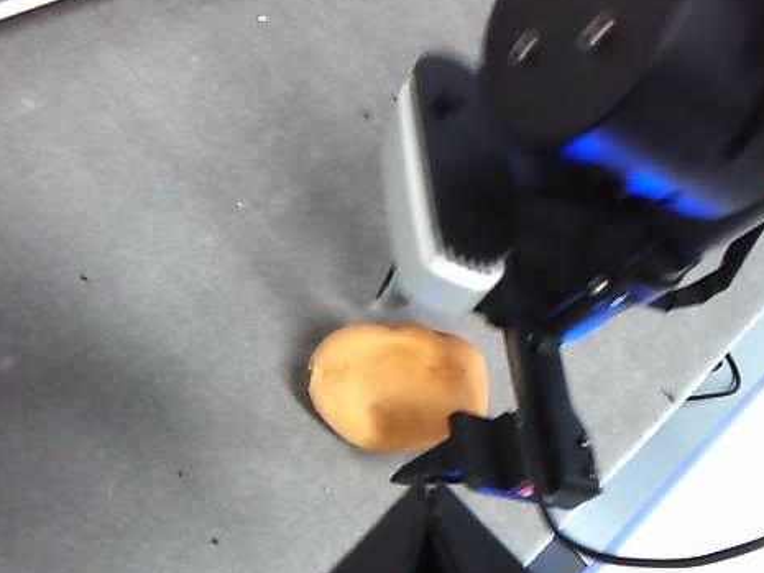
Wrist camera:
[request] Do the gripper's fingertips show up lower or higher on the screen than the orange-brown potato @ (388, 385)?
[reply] Lower
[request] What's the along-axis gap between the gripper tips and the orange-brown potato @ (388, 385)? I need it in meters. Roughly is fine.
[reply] 0.24 meters
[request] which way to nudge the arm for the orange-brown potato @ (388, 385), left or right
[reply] Left
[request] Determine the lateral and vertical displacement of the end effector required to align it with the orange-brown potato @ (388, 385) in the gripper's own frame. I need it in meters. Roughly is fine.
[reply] Left: 0.02 meters, down: 0.07 meters
